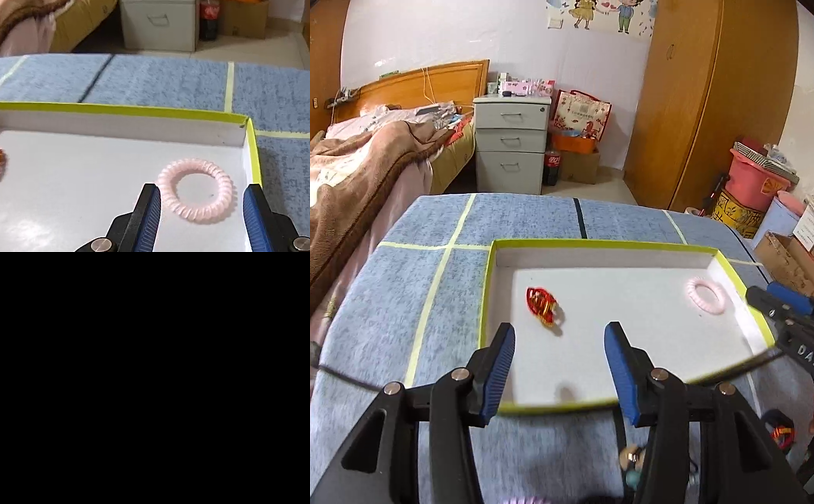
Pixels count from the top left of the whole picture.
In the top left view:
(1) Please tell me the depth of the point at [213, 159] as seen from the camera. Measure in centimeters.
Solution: 21.7 centimeters
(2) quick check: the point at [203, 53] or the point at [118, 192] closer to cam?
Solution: the point at [118, 192]
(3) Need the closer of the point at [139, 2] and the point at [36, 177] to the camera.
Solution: the point at [36, 177]
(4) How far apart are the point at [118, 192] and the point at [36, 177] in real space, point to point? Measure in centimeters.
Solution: 7.7 centimeters
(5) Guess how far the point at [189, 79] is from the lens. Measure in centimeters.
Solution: 29.8 centimeters
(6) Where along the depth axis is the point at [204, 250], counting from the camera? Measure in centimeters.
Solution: 16.3 centimeters
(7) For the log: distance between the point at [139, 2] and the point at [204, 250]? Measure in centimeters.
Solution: 126.9 centimeters
